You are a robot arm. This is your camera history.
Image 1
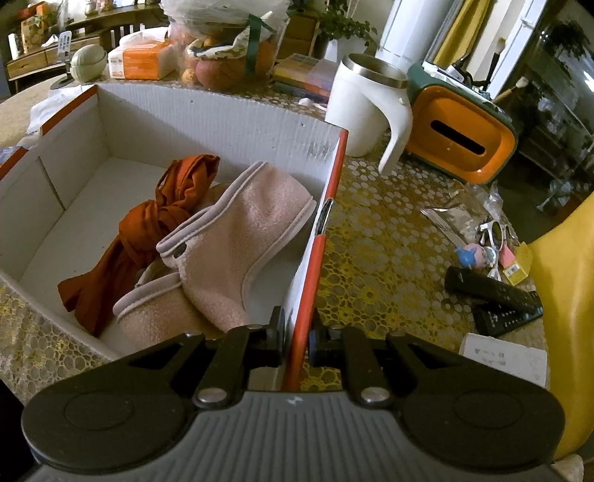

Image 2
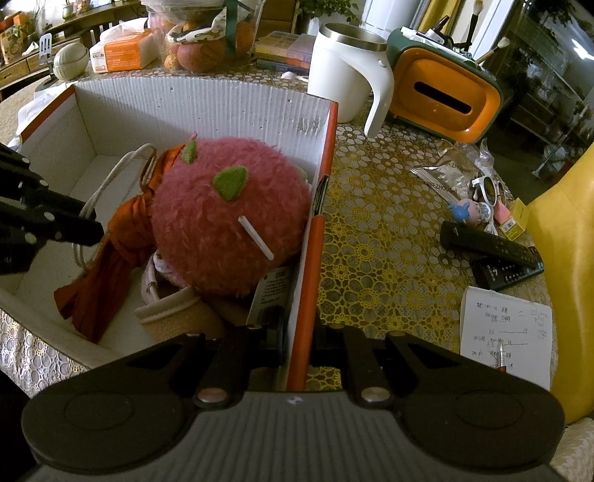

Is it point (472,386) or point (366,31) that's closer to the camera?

point (472,386)

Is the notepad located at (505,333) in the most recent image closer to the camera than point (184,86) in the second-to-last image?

yes

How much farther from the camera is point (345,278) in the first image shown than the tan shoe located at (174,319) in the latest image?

12.6 cm

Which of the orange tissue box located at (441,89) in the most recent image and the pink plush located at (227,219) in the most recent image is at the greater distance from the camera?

the orange tissue box

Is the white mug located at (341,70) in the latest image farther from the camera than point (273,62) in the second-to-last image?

no

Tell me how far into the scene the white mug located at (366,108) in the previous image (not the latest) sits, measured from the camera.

30.4 cm

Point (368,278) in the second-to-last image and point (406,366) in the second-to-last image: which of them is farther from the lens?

point (368,278) in the second-to-last image

